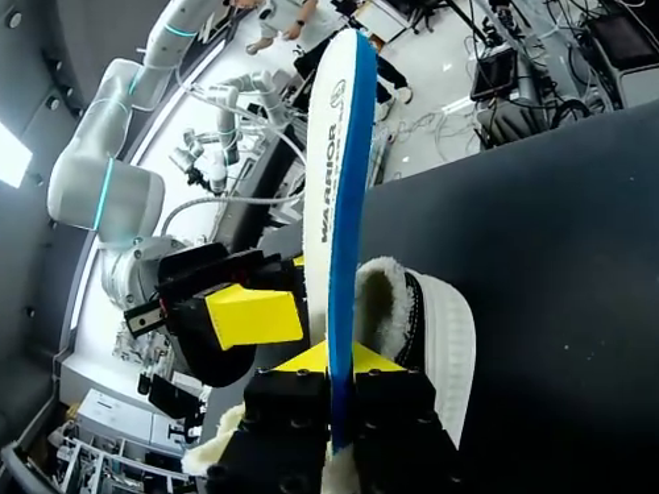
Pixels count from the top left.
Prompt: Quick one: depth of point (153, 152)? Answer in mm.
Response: ~3726 millimeters

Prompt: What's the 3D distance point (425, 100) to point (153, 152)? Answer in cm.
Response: ~411.9 centimeters

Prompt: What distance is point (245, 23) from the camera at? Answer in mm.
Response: ~4267 millimeters

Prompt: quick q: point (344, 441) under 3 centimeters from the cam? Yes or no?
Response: no

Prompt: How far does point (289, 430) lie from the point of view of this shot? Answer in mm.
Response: ~65 millimeters

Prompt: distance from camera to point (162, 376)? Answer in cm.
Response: ~320.4 centimeters

